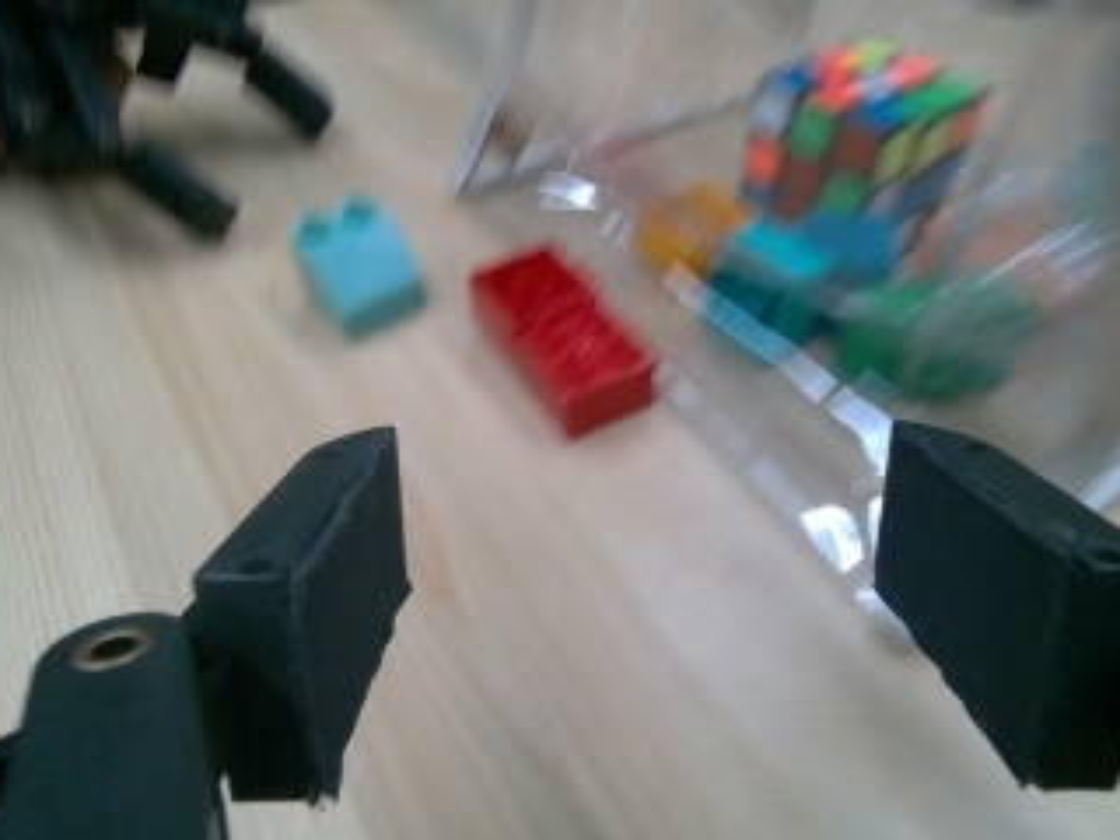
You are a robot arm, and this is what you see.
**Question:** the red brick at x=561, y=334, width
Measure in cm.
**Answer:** ~3.2 cm

